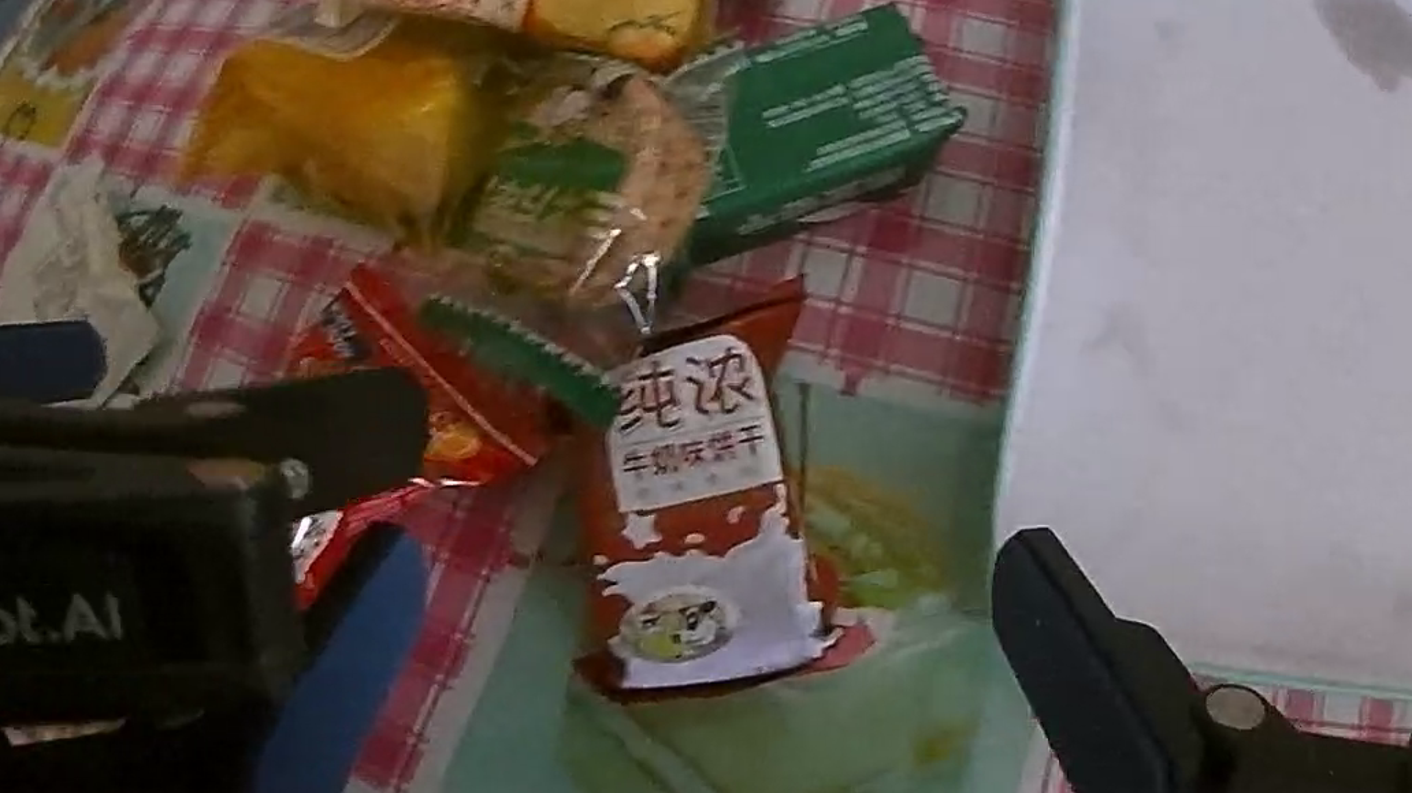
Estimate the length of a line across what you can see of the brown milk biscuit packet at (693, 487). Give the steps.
Actual size ≈ 4.0 cm
Edge pixels: (580, 497), (787, 479)
Size in the image = √((787 - 580)² + (497 - 479)²) = 208 px
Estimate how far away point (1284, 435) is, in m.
0.160
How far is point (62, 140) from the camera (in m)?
0.267
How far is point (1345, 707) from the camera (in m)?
0.133
